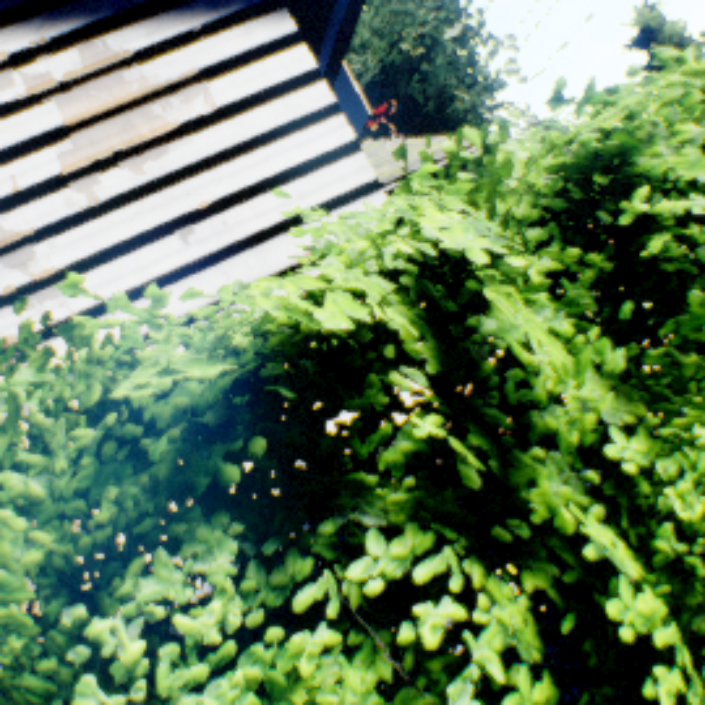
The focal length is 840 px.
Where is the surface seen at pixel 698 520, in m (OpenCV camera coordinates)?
(0.89, 0.42, 2.41)

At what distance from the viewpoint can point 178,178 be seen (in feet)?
13.5

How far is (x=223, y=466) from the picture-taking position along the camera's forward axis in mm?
2185

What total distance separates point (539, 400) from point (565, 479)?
25cm

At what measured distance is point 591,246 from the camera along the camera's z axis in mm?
2673

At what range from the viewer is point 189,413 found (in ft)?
7.86

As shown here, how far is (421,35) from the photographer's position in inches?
1046

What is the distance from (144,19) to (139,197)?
997 mm

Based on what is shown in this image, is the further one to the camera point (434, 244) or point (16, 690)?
point (434, 244)

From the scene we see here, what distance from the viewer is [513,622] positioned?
7.81 feet

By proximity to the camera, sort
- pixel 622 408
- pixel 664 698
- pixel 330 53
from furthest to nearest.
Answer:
pixel 330 53, pixel 622 408, pixel 664 698

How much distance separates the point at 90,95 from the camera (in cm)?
406

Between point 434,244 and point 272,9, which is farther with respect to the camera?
point 272,9

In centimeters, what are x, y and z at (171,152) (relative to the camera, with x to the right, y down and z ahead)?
(-94, -104, 411)

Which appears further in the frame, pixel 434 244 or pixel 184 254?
pixel 184 254

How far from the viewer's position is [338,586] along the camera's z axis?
2.57m

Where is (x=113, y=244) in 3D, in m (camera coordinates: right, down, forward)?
(-1.19, -0.55, 4.01)

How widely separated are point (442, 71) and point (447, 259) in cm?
2631

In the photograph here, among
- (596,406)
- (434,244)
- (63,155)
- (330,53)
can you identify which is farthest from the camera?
(330,53)

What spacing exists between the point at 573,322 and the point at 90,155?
2.60 metres

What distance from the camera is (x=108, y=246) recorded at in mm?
4002

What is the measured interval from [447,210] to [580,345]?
22.7 inches

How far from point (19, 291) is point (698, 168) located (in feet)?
9.79
